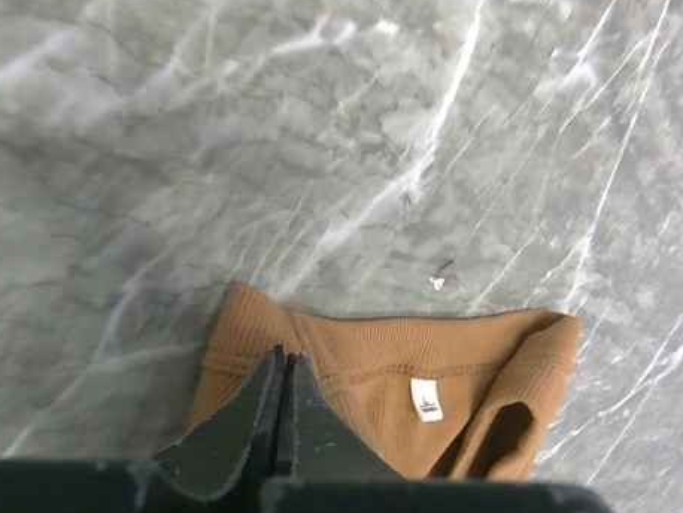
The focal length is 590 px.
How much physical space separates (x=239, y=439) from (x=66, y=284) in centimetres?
7.5

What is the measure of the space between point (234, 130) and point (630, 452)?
33.6cm

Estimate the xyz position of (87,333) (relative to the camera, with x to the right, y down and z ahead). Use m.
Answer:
(-0.064, 0.019, 0.143)

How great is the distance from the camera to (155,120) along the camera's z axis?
5.49 inches

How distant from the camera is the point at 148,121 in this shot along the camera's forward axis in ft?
0.454

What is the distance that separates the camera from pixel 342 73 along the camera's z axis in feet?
0.547

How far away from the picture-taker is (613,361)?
31.4 cm

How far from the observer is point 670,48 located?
0.849ft

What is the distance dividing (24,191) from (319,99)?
0.262ft

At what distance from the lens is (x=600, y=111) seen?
0.242 metres

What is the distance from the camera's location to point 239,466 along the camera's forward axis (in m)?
0.075

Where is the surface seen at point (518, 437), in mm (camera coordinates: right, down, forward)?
(71, 73, 232)

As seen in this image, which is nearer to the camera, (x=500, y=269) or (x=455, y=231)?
(x=455, y=231)

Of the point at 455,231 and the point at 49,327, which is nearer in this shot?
the point at 49,327

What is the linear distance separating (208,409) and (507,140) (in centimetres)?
13.9

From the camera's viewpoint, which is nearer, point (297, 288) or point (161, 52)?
point (161, 52)

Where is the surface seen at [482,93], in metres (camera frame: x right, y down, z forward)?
(0.047, -0.054, 0.201)

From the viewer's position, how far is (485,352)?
233mm

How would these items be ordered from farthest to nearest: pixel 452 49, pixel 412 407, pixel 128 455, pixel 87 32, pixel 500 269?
pixel 500 269, pixel 412 407, pixel 452 49, pixel 128 455, pixel 87 32

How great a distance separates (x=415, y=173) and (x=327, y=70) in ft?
0.155

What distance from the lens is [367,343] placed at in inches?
7.66

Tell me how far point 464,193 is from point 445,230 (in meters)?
0.015

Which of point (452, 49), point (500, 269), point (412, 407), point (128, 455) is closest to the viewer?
point (128, 455)
